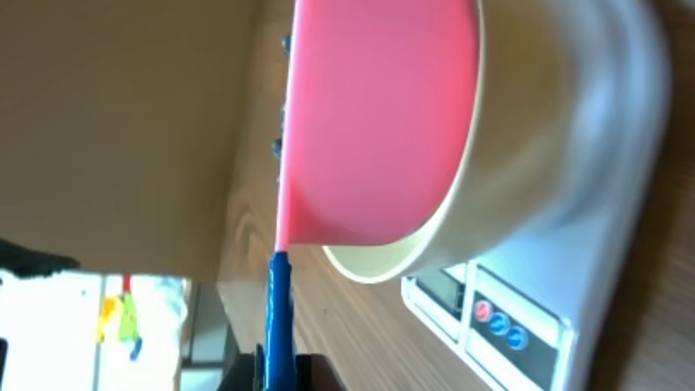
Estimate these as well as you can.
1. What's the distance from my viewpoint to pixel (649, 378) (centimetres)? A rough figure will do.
25
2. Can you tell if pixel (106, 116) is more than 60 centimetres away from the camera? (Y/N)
Y.
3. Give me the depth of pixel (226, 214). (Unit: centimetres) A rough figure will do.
106
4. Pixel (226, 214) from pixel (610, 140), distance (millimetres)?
893
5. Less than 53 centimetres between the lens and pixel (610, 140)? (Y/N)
Y.
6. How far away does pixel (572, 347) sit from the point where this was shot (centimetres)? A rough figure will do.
26
